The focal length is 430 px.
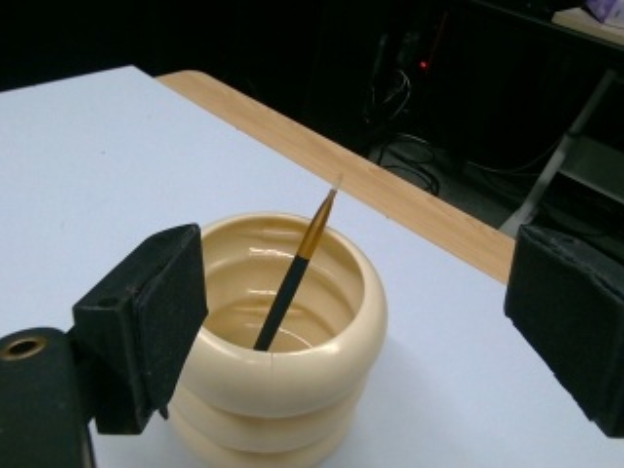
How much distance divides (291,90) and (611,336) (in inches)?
58.69

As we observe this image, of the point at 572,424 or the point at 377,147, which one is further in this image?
the point at 377,147

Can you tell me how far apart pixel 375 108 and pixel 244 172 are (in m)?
1.53

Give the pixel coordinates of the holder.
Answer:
(283, 338)

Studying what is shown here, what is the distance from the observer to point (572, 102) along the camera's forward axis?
1.61 meters

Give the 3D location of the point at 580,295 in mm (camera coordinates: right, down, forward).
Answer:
(48, 11, 75)

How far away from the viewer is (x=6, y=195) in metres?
0.34

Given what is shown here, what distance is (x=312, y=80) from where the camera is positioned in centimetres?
137.6

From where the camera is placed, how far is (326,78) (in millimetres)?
1414

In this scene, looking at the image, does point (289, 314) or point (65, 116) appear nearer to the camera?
point (289, 314)

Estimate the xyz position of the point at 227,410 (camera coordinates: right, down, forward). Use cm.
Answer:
(-3.3, 6.8, 16.4)

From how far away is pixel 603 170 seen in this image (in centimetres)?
139.9

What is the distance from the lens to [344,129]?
64.46 inches

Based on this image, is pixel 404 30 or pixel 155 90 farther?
pixel 404 30

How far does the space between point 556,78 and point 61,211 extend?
1.83 meters

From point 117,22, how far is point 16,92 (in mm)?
808

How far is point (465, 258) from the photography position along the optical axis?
39.3 centimetres

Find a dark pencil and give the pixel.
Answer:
[295, 285]

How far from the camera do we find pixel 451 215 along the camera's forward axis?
44.2cm
